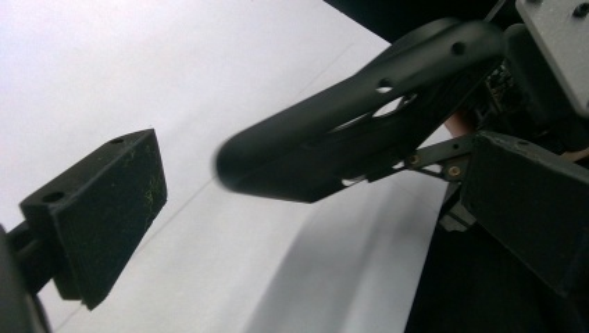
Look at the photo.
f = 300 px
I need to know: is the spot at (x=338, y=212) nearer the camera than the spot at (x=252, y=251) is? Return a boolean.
False

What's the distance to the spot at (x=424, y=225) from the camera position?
Its depth is about 12.0 inches.

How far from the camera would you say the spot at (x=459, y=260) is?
It's about 11.5 inches away.

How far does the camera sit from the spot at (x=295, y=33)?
16.4 inches from the camera.

